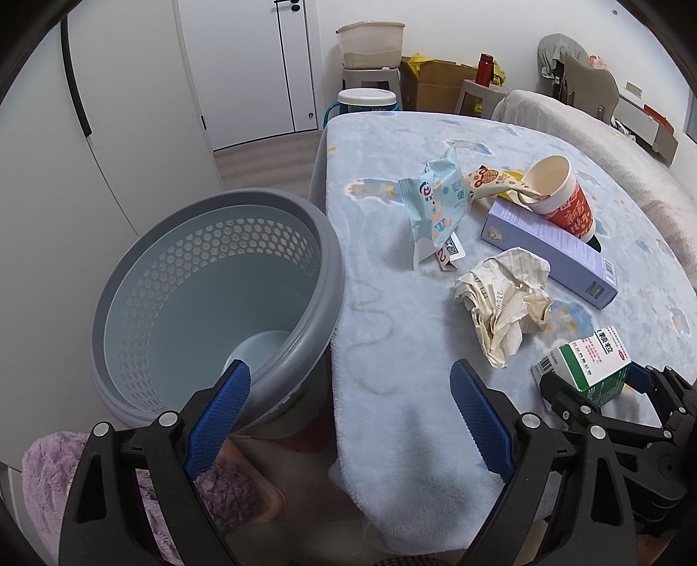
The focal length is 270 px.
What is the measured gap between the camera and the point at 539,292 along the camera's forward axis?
5.85 inches

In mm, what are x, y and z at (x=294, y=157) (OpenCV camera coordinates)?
(-313, -792, 1346)

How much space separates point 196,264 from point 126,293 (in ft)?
0.356

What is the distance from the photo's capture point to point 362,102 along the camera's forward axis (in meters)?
0.888

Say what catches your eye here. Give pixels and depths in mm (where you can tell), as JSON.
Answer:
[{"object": "grey perforated bin", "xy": [210, 304], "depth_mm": 363}, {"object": "white wardrobe", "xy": [66, 195]}, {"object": "purple fluffy slipper", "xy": [42, 469]}, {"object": "cardboard box", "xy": [436, 82], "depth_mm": 1050}, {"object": "bed", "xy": [610, 143]}]

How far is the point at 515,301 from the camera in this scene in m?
0.152

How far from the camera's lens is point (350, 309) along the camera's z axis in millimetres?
191

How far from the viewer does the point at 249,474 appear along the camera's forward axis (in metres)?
0.413

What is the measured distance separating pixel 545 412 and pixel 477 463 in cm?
6.2

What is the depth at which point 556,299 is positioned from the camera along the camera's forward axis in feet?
0.609

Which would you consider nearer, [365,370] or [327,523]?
[365,370]

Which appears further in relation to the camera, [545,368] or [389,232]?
[389,232]

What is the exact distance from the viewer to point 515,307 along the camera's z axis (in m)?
0.150

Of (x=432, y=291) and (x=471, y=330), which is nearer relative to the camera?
(x=471, y=330)

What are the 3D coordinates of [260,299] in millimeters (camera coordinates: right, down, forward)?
(-137, 3, 399)

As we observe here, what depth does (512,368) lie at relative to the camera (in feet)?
0.510

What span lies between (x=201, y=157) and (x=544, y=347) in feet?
3.217

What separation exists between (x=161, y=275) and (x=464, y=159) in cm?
45.2
